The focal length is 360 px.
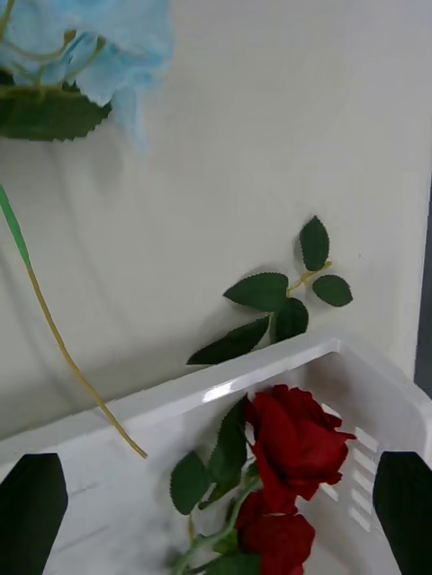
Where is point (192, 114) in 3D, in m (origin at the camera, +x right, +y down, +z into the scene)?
(-0.013, -0.115, 0.231)

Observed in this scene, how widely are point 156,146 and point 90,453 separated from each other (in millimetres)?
224

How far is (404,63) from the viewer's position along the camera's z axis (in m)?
0.29

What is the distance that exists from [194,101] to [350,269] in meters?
0.20

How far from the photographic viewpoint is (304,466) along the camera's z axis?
26.4 cm

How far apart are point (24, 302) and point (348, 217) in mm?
265

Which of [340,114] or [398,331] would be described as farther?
[398,331]

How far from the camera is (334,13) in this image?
252mm

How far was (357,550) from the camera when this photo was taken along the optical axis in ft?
1.15

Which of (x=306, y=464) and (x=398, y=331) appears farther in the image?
(x=398, y=331)

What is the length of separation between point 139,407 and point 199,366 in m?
0.07

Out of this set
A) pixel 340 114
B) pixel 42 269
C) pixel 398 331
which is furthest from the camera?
pixel 398 331

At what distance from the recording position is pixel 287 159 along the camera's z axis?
10.65 inches

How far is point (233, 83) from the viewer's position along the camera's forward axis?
0.777 feet

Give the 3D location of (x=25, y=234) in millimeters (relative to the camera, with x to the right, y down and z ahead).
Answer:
(-111, -33, 211)

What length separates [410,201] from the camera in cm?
33.9

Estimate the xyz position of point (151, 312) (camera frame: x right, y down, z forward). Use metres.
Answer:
(-0.044, 0.017, 0.260)

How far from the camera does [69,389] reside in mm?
250

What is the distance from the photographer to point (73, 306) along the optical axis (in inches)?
9.24

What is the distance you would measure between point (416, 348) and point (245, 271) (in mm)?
263

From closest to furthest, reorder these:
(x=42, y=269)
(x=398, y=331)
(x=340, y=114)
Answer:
(x=42, y=269) < (x=340, y=114) < (x=398, y=331)

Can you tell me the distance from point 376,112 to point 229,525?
0.39 meters

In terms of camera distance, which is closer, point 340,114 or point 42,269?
point 42,269
